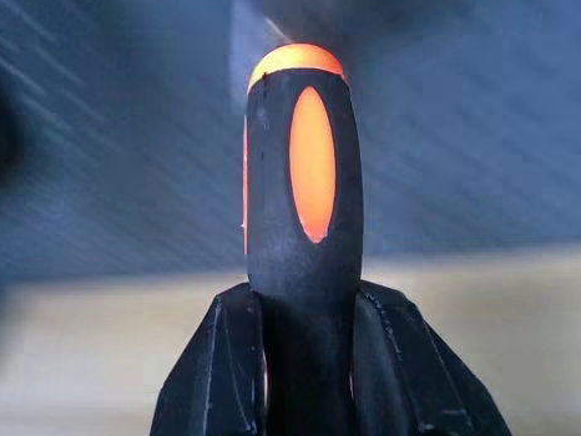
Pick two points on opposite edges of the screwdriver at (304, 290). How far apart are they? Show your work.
Real size ≈ 1.9 cm
Edge pixels: (253, 290), (355, 290)
Size in the image = 355 - 253 = 102 px
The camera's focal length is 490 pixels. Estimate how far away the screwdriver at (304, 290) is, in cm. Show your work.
Depth = focal length * real size / size in the image = 490 * 1.9 / 102 = 9.1 cm
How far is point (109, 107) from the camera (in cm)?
27.1
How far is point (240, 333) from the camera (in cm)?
7.9
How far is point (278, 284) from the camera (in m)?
0.091
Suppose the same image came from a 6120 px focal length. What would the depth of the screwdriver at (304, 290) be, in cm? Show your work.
Depth = focal length * real size / size in the image = 6120 * 1.9 / 102 = 114.0 cm
